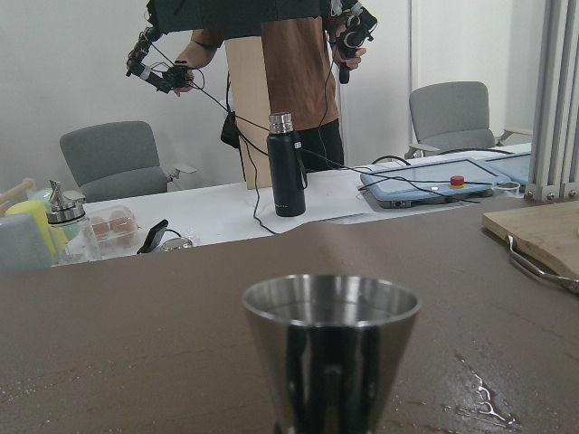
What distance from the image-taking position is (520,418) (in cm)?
27.1

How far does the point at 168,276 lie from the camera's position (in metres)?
0.515

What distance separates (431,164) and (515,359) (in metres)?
0.834

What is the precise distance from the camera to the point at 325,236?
557 millimetres

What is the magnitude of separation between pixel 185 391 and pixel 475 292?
28.1cm

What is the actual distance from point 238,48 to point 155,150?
1.280 metres

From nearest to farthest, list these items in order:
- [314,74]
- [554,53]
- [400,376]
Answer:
[400,376], [554,53], [314,74]

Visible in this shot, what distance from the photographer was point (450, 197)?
89.7 cm

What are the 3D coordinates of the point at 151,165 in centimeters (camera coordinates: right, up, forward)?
(-72.1, 27.9, 219.2)

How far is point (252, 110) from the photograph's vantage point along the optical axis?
1109 millimetres

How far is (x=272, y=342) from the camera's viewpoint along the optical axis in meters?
0.192

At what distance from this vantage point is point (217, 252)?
1.841 ft

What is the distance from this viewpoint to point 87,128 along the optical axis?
2.048 metres

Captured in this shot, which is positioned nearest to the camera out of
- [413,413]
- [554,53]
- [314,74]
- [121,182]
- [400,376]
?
[413,413]

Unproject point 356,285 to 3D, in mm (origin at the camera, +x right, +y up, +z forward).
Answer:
(38, -38, 242)

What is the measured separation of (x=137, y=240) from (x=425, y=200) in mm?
624

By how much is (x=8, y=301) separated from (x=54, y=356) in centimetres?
16.4

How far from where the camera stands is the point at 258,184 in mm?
1175

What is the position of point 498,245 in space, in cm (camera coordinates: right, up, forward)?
(24.3, -3.1, 49.2)

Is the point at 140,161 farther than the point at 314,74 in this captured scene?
Yes

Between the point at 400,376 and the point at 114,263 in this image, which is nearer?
the point at 400,376

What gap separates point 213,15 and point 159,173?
1279 mm

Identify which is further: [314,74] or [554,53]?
[314,74]
